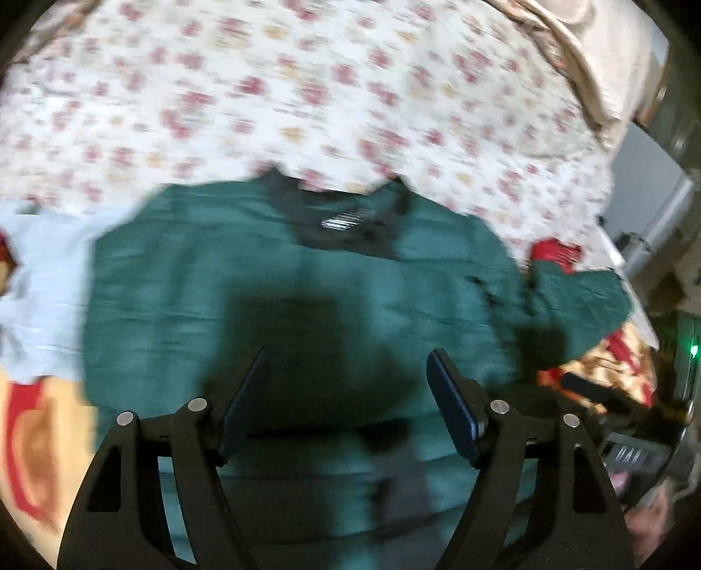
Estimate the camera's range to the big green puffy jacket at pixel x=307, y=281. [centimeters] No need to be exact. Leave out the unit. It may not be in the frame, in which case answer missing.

22

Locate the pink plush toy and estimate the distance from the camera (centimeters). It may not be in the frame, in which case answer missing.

missing

